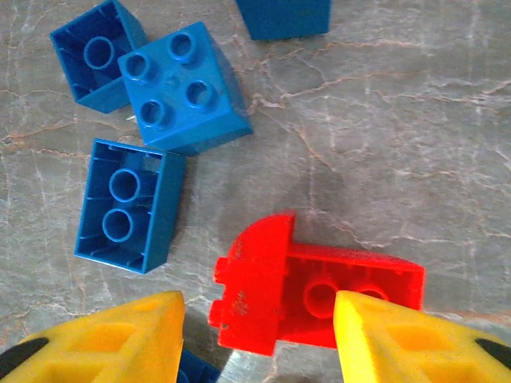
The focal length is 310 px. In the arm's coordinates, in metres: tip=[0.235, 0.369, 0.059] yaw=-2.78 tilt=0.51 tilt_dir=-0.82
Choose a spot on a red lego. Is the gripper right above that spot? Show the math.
Red lego: pixel (281, 282)
Spot straight below the gripper: (265, 296)
Offset right in the image ≈ 0.005 m
Offset up in the image ≈ 0.005 m
Image right, in the arm's axes = (cos(yaw), sin(yaw)) = (cos(-2.78), sin(-2.78)) = (-0.935, -0.354)
Image up, in the arm's axes = (-sin(yaw), cos(yaw)) = (0.354, -0.935)
Move = offset right × image right + offset up × image up = 0.005 × (-0.935, -0.354) + 0.005 × (0.354, -0.935) = (-0.003, -0.006) m
Target = tip + move = (0.235, 0.369) + (-0.003, -0.006) = (0.232, 0.363) m
Length of the move = √((-0.003)² + (-0.006)²) = 0.007 m
Lined up (within 0.02 m)? 0.007 < 0.02, so yes
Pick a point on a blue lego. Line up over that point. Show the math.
Blue lego: pixel (130, 207)
Spot straight below the gripper: (265, 296)
Offset right in the image ≈ -0.059 m
Offset up in the image ≈ 0.028 m
Image right, in the arm's axes = (cos(yaw), sin(yaw)) = (cos(-2.78), sin(-2.78)) = (-0.935, -0.354)
Image up, in the arm's axes = (-sin(yaw), cos(yaw)) = (0.354, -0.935)
Move = offset right × image right + offset up × image up = -0.059 × (-0.935, -0.354) + 0.028 × (0.354, -0.935) = (0.065, -0.005) m
Target = tip + move = (0.235, 0.369) + (0.065, -0.005) = (0.300, 0.364) m
Length of the move = √(0.065² + (-0.005)²) = 0.065 m
Lined up before the move (within 0.02 m)? 0.065 ≥ 0.02, so no
